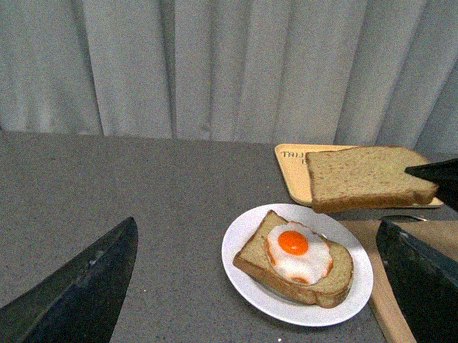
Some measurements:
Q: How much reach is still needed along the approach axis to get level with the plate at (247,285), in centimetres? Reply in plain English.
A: Still 16 cm.
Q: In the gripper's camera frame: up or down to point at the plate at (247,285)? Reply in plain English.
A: The answer is down.
